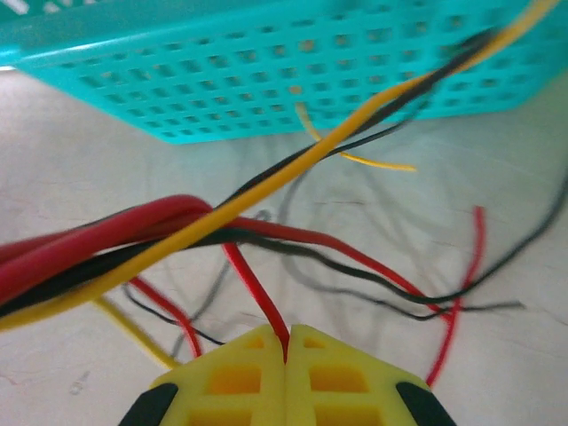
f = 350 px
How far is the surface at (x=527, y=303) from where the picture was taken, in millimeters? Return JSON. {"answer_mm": 134}
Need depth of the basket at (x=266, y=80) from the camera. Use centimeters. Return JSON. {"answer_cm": 13.0}
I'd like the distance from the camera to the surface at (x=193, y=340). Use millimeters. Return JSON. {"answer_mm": 154}
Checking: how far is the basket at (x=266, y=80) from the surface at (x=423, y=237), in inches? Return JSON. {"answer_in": 3.7}
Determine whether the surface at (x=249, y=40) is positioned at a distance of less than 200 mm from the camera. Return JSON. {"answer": true}
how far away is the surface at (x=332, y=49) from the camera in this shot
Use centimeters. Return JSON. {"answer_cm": 11.1}
